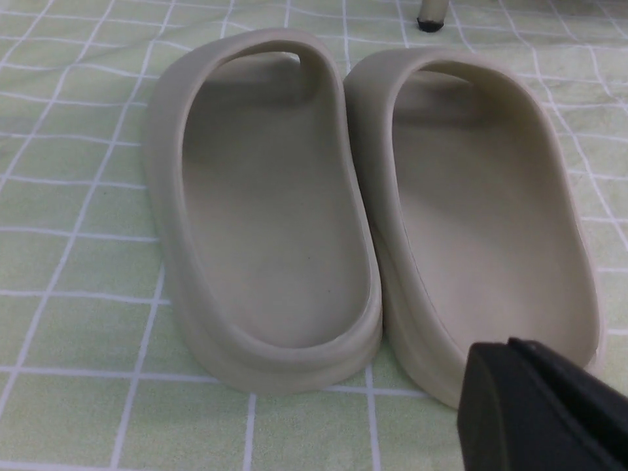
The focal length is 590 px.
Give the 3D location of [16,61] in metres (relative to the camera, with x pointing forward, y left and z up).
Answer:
(0.403, 0.207, 0.121)

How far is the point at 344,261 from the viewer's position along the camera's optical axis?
26.3 centimetres

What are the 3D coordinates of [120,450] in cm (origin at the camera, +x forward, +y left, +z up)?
(21.6, 7.2, -8.0)

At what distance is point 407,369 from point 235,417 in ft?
0.240

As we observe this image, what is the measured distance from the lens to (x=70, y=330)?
9.86 inches

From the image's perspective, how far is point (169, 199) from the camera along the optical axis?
261 mm

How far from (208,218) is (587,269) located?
0.169 metres

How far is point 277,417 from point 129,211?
139mm

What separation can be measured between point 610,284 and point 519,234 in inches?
2.10

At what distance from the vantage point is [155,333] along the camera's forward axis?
254 mm

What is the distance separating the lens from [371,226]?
278 millimetres

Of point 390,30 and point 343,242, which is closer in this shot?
point 343,242

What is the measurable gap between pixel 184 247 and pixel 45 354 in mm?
73

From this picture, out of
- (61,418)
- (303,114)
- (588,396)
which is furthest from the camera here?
(303,114)

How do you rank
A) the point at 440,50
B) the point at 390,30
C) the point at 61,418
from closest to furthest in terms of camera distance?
1. the point at 61,418
2. the point at 440,50
3. the point at 390,30

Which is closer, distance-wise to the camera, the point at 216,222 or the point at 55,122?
the point at 216,222

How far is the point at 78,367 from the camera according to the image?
238mm

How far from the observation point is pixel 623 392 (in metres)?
0.257

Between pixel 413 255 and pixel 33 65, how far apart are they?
1.005 ft

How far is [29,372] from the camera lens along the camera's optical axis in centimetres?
23.4

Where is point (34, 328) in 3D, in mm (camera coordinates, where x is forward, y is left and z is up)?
(249, 121, -40)

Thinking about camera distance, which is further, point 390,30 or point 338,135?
point 390,30

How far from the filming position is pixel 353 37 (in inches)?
18.60
